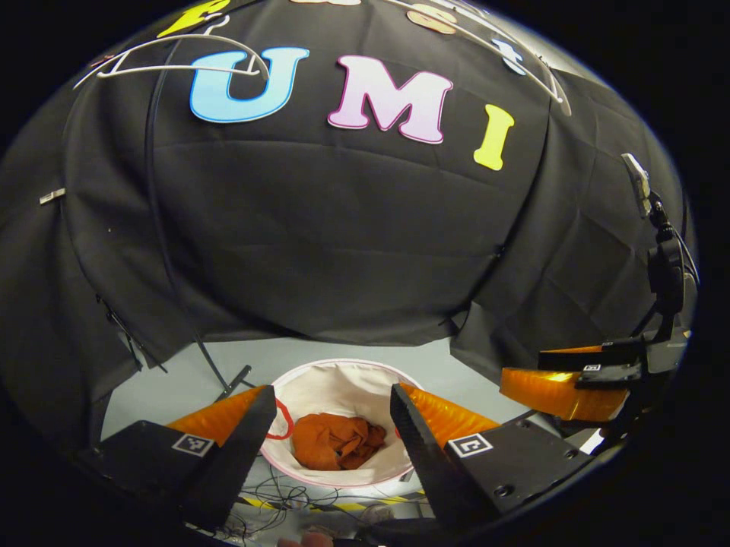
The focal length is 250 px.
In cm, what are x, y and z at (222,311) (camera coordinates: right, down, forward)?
(-55.6, 17.2, 82.5)

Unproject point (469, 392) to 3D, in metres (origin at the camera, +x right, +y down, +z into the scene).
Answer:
(0.532, 0.644, 0.975)

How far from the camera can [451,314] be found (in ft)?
3.980

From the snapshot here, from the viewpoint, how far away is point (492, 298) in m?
1.119

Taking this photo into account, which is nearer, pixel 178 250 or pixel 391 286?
pixel 178 250

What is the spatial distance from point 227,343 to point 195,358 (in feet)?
0.624

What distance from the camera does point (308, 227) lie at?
0.680 m

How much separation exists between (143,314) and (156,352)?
0.855 ft

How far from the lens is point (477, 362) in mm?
1113

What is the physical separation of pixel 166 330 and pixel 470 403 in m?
1.426

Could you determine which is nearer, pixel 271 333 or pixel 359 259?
pixel 359 259

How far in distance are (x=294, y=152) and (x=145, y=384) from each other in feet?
4.122

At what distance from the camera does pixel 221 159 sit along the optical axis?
479mm

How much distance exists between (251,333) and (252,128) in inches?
35.79

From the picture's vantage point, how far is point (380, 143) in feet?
1.888

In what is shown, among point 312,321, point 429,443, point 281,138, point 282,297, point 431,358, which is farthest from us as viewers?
point 431,358

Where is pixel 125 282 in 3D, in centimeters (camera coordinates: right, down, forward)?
(-84.3, 3.0, 54.7)

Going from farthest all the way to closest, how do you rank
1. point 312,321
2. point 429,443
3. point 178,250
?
point 312,321, point 178,250, point 429,443

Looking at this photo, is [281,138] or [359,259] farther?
[359,259]

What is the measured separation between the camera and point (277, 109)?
0.445 metres

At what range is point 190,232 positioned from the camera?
1.891ft

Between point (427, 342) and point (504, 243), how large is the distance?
2.224 ft

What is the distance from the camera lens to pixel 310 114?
0.481 metres
